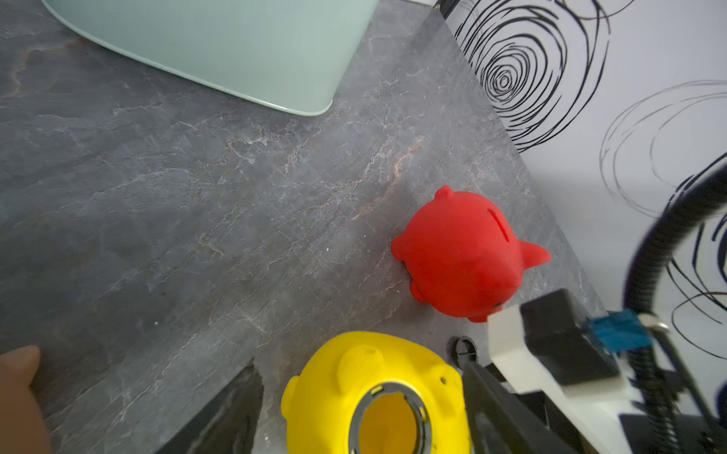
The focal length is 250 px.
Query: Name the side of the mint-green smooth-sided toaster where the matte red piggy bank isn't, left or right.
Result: Left.
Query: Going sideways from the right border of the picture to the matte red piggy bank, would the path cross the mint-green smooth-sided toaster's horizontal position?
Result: No.
